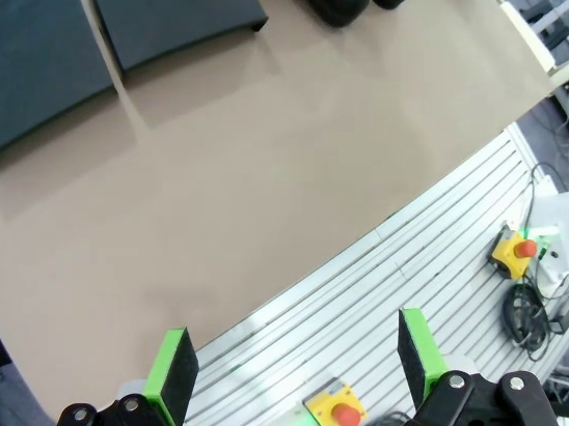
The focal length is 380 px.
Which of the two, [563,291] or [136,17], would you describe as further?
[563,291]

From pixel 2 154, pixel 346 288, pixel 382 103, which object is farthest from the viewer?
pixel 346 288

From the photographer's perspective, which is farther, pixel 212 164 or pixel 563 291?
pixel 563 291

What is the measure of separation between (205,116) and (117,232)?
19.6 cm

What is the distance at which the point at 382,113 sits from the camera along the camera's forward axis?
573 mm

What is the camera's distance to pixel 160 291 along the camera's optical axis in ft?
1.457

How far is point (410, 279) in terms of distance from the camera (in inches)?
26.74

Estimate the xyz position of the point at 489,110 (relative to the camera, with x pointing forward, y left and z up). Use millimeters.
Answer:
(641, -400, 203)

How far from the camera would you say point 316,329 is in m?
0.620

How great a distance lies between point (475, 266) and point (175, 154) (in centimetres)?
62.6

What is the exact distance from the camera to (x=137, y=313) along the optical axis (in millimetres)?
432

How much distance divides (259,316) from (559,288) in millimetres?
759

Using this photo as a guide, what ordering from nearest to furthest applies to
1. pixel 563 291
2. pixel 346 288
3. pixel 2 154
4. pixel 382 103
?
pixel 2 154, pixel 382 103, pixel 346 288, pixel 563 291

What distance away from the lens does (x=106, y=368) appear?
16.03 inches

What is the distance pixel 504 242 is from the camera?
2.306 ft

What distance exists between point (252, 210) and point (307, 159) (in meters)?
0.110

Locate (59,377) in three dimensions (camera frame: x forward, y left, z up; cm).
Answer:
(38.8, 28.9, -20.9)

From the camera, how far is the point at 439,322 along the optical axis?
2.218 feet

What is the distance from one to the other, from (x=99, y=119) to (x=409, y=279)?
1.950 ft

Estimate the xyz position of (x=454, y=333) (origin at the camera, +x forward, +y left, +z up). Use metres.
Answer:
(0.680, -0.343, -0.243)

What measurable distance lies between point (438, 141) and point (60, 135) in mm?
586

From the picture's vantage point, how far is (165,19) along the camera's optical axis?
17.21 inches

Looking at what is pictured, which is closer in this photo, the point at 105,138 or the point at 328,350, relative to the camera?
the point at 105,138
